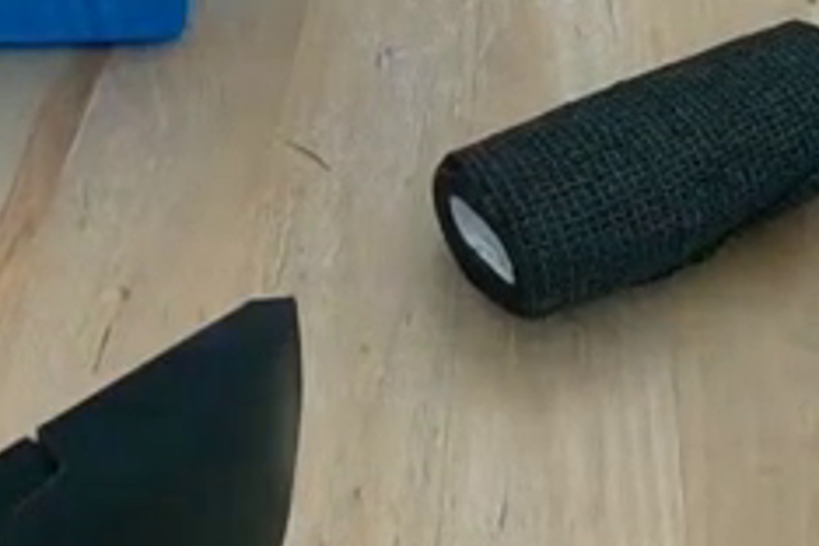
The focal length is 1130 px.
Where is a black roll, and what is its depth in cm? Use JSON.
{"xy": [589, 197], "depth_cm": 22.7}
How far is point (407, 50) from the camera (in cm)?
29.7
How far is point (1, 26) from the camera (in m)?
0.271
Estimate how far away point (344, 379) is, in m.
0.230
